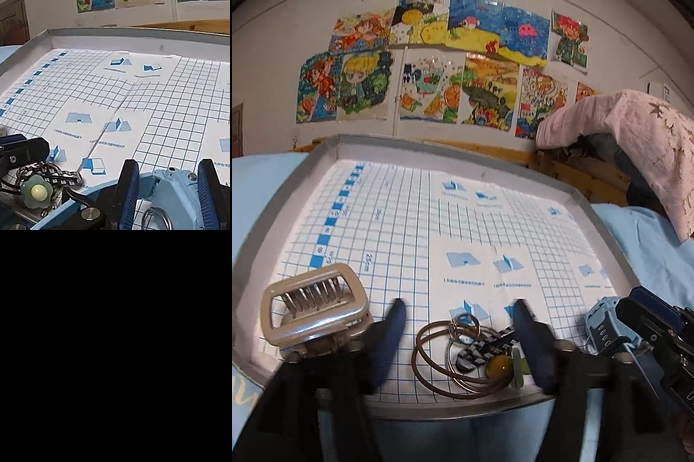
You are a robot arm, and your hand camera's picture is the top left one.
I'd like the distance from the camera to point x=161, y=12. 100.8 cm
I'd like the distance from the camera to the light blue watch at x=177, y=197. 11.3 cm
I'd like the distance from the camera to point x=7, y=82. 31.8 cm
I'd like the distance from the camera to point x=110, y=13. 114.8 cm
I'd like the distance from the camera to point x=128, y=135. 20.3 cm
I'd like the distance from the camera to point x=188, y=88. 23.6 cm
